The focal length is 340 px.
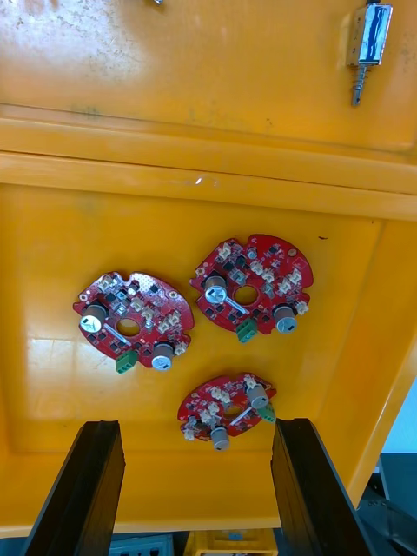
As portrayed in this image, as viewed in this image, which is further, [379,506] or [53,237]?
[379,506]

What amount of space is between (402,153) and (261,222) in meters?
0.112

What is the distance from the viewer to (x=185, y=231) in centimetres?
25.3

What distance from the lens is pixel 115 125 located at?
0.704 ft

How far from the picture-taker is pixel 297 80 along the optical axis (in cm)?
22.0

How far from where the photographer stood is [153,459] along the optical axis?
339 mm

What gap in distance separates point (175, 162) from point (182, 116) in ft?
0.222

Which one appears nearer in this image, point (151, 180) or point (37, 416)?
point (151, 180)

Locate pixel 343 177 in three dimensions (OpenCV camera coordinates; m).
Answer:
(0.077, -0.049, 0.183)

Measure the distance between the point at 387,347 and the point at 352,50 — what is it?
0.678ft

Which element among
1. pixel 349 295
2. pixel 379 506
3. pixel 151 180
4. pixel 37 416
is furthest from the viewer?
pixel 379 506

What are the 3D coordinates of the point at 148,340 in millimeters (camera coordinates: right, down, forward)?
(-42, 58, 279)

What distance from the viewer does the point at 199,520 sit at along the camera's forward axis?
0.966 ft

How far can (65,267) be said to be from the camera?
25.6 cm

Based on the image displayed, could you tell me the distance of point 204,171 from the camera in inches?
6.90

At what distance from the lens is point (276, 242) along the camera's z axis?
249mm

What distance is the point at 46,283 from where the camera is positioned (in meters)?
0.260

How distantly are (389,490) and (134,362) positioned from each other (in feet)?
1.909

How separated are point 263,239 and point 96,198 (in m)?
0.121

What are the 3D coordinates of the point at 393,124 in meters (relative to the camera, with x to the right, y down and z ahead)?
(0.136, -0.101, 0.236)

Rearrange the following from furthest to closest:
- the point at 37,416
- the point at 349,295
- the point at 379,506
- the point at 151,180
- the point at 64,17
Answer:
the point at 379,506 → the point at 37,416 → the point at 349,295 → the point at 64,17 → the point at 151,180

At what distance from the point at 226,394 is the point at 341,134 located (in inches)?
8.99

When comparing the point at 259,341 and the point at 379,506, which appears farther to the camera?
the point at 379,506
